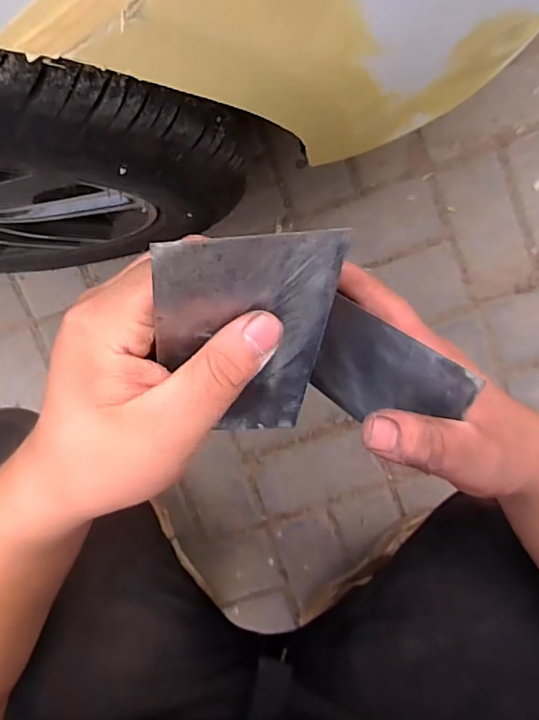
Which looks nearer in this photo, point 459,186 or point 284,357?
point 284,357

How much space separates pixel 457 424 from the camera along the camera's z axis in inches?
8.65

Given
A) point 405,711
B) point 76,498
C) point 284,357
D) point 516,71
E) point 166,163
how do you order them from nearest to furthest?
point 76,498 < point 284,357 < point 166,163 < point 405,711 < point 516,71

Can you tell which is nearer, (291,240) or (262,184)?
(291,240)

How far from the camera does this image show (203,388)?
0.19 meters

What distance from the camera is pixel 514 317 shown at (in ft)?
2.37

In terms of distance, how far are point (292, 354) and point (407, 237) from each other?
541 mm

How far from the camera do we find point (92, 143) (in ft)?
0.88

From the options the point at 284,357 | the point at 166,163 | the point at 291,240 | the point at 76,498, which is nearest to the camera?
the point at 291,240

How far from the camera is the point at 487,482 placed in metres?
0.23

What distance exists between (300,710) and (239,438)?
38.6cm

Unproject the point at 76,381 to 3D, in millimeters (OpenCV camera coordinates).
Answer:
(-73, 8, 190)

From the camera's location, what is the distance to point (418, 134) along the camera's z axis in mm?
714

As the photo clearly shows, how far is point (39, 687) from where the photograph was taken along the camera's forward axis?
377 millimetres

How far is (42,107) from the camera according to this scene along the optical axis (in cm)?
23.9

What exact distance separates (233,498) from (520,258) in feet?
1.80

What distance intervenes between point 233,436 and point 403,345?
541 mm

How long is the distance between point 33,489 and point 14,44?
16.4 cm

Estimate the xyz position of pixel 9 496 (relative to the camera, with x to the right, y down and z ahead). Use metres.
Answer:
(-0.115, 0.060, 0.221)

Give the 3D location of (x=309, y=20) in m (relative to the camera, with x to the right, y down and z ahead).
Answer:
(0.016, -0.132, 0.196)

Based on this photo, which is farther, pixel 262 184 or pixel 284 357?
pixel 262 184

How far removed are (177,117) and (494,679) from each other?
0.44 m

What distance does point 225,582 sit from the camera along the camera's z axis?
78.3 cm
